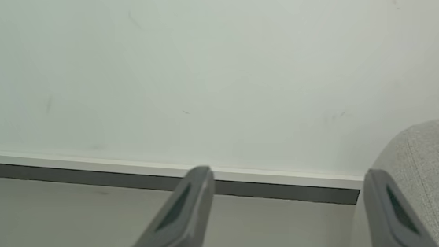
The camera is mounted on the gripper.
> Given point (331, 70) and point (20, 37), return the one farther from the camera.
point (20, 37)
> What depth does the camera see point (226, 44) at? In centimetres, please.
69.2
> Camera distance of point (389, 49)? In centimetres, please.
61.9
